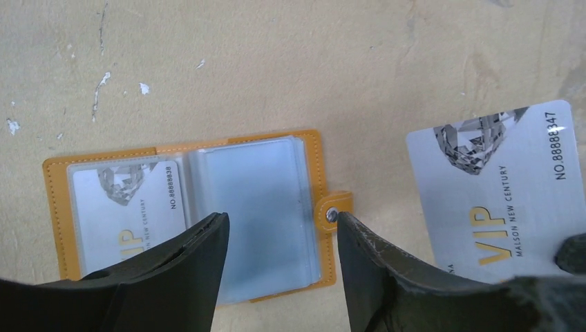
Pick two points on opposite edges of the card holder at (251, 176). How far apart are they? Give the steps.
True span ≈ 17.4 cm
Opposite edges: (55, 240), (351, 207)
Apparent span = √((351 - 55)² + (240 - 207)²) = 298 px
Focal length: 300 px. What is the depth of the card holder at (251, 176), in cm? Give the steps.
Depth = focal length · true span / apparent span = 300 · 17.4 / 298 = 17.5 cm
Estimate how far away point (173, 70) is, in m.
0.180
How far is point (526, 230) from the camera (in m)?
0.111
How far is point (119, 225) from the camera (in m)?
0.165
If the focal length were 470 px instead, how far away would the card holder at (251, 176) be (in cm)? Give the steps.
Depth = focal length · true span / apparent span = 470 · 17.4 / 298 = 27.4 cm
